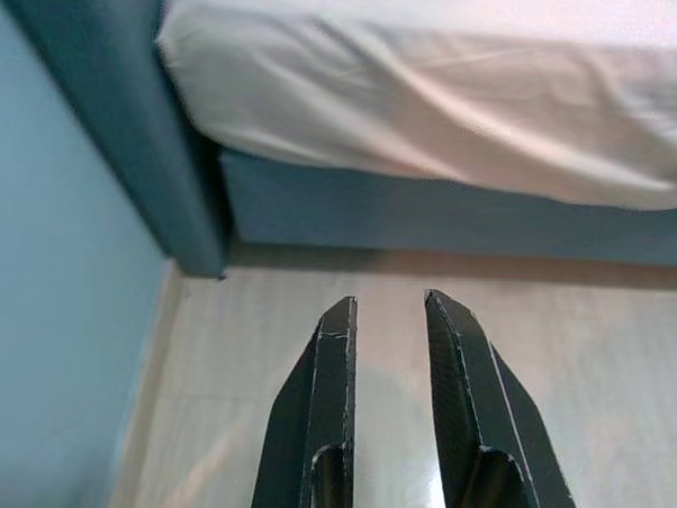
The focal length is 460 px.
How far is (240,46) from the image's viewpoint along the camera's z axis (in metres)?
0.44

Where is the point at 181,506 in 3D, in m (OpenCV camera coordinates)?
(-0.216, 0.349, 0.630)

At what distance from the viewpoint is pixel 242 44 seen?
0.44 meters

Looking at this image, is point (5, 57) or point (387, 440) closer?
point (5, 57)

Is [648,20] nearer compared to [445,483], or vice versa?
[445,483]

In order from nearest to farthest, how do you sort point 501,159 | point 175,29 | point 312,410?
point 312,410 → point 175,29 → point 501,159

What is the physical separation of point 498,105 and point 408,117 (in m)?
0.09

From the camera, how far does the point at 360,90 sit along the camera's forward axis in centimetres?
46.4

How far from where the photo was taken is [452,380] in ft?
0.27

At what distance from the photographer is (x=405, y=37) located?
0.43m

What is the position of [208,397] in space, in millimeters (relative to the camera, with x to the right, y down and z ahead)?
(-200, 220, 705)

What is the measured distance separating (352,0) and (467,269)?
54.6 cm

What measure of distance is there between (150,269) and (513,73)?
22.03 inches

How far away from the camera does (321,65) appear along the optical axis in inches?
17.66

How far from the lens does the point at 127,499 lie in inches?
24.31

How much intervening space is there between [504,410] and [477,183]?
1.693 ft

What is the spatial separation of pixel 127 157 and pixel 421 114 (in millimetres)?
336

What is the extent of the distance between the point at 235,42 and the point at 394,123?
0.587ft

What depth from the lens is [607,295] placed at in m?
0.84

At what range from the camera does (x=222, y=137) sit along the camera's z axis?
53.7 cm

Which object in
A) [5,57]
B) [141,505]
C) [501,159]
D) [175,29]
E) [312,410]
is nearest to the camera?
[312,410]

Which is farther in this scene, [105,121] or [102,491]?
[102,491]

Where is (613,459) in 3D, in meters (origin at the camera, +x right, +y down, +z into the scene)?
(0.410, 0.306, 0.684)
